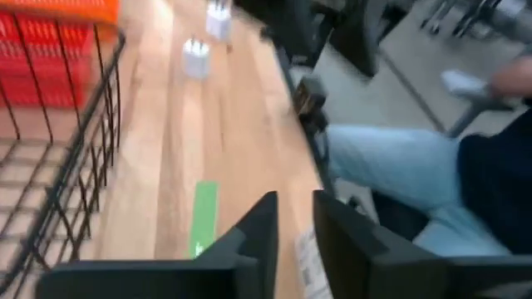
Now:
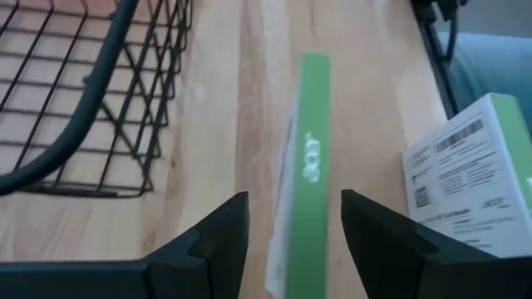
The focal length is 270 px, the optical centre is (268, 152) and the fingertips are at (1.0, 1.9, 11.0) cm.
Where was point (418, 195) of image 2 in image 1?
[304, 275]
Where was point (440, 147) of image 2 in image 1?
[311, 237]
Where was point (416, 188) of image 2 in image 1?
[303, 269]
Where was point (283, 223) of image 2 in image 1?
out of view
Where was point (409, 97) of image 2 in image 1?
[298, 192]
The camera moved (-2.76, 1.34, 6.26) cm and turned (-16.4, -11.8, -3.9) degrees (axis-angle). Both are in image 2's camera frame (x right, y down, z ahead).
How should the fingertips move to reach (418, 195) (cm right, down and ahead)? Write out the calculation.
Match in image 1: (304, 275)
Lens distortion: small
With the camera's turn undone = (304, 275) rotated by (16.4, 11.8, 3.9) degrees = (352, 197)
Shift in x = 352 − 418 = -66 px
Pixels from centre = 352 − 268 = 84 px
Depth = (focal length × move right − pixels from centre × move ahead) / shift = (270 × (-2.76) − 84 × 6.26) / (-66) = (-745.2 − 525.84) / (-66) = -1271.04 / (-66) = 19.3 cm
Right of the camera = (x − centre x) × depth / focal length = (418 − 268) × 19.3 / 270 = 10.7 cm
Down from the camera = (y − centre y) × depth / focal length = (195 − 152) × 19.3 / 270 = 3.1 cm
From the fingertips = (right, down, depth) − fingertips = (10.7, 3.1, 19.3) − (1.0, 1.9, 11.0) = (9.7, 1.2, 8.3) cm
Would the fingertips close on that exact spot? no
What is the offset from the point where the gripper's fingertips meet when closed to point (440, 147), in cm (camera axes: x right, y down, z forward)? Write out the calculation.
Match in image 1: (311, 237)
Lens distortion: small
With the camera's turn undone = (311, 237) rotated by (16.4, 11.8, 3.9) degrees = (364, 164)
Shift in x = 364 − 440 = -76 px
Pixels from centre = 364 − 268 = 96 px
Depth = (focal length × move right − pixels from centre × move ahead) / shift = (270 × (-2.76) − 96 × 6.26) / (-76) = (-745.2 − 600.96) / (-76) = -1346.16 / (-76) = 17.7 cm
Right of the camera ≈ 11.4 cm
Down from the camera ≈ -0.4 cm
From the fingertips = (right, down, depth) − fingertips = (11.4, -0.4, 17.7) − (1.0, 1.9, 11.0) = (10.4, -2.3, 6.7) cm
Would the fingertips close on that exact spot? no
